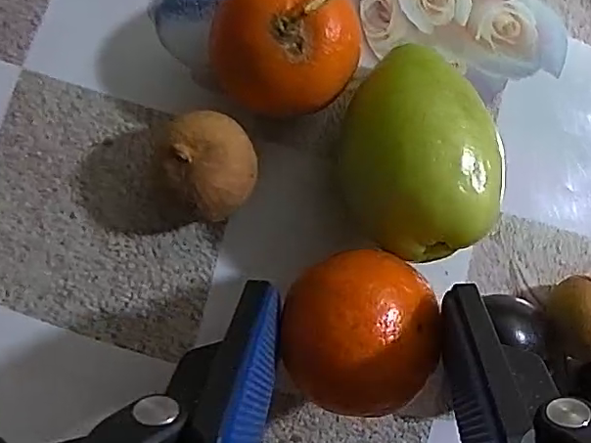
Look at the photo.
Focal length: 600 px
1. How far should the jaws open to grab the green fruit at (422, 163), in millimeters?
approx. 44 mm
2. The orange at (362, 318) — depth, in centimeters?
approx. 11.3 cm
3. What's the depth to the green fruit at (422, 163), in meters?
approx. 0.130 m
